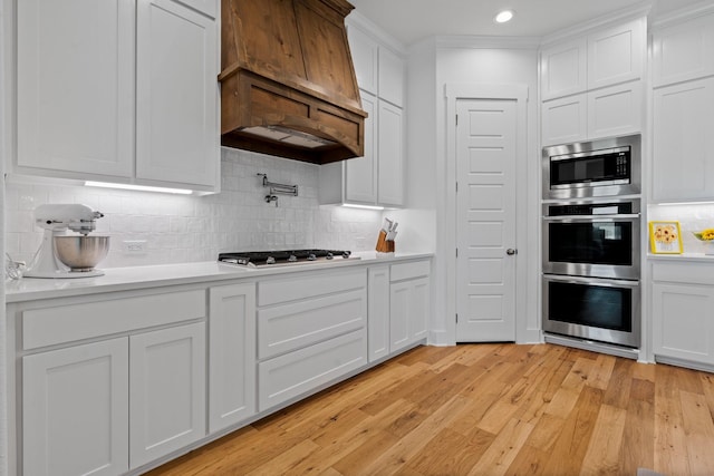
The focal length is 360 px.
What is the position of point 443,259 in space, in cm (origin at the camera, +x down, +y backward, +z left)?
(21, -356, -85)

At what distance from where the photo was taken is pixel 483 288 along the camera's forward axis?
141 inches

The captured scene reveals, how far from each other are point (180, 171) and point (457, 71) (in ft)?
9.29

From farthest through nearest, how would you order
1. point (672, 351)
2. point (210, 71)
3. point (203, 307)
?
point (672, 351) → point (210, 71) → point (203, 307)

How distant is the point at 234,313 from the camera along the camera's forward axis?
6.36 ft

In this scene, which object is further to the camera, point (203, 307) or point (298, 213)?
point (298, 213)

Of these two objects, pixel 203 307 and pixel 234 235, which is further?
pixel 234 235

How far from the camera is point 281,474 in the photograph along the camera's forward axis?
1.70m

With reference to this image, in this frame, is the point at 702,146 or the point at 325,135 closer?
the point at 325,135

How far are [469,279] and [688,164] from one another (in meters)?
2.08

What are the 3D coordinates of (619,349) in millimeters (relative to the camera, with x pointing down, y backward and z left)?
(992, -3232, -2337)

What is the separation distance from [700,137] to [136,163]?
4232 millimetres

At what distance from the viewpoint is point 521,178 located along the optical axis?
3.57m

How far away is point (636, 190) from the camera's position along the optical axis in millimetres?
3152

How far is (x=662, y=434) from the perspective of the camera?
202cm

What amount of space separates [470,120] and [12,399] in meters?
3.69

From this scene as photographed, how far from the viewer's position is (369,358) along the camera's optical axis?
9.33 ft

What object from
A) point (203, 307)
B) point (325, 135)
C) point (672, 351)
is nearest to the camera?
point (203, 307)

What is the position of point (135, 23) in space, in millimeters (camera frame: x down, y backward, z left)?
(-1081, -1834, 1118)

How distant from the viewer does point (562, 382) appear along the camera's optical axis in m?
2.71

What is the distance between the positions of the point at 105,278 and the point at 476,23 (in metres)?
3.54

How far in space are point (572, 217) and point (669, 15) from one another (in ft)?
6.32

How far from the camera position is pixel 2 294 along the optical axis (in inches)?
43.5
